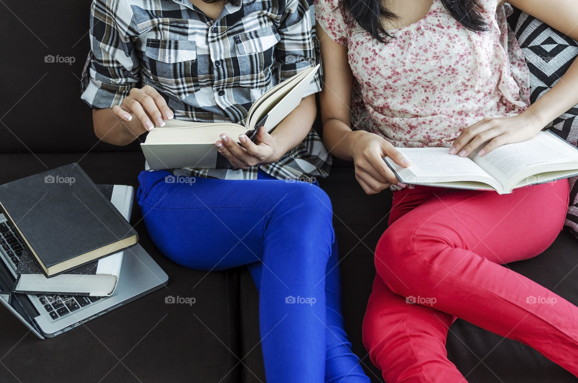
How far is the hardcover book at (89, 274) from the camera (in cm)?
96.4
